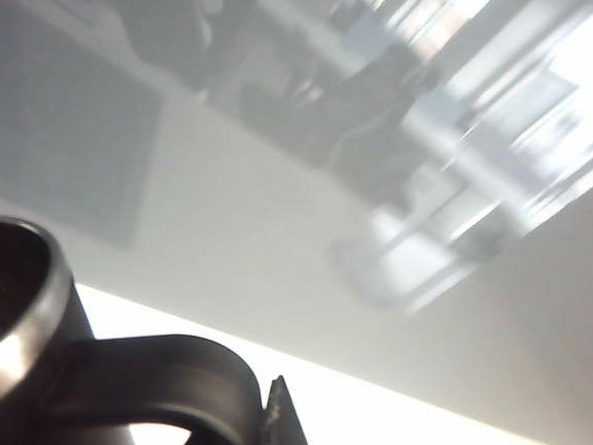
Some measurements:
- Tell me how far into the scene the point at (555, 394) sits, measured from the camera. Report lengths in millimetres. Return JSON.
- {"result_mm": 617}
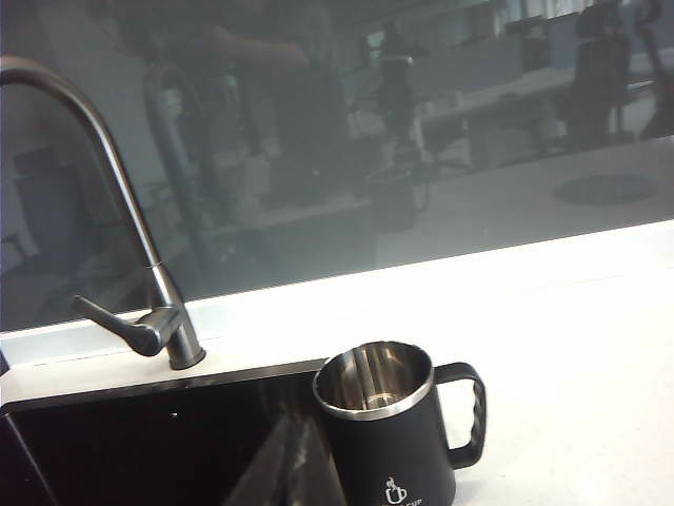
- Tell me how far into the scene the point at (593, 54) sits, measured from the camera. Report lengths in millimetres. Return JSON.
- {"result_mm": 547}
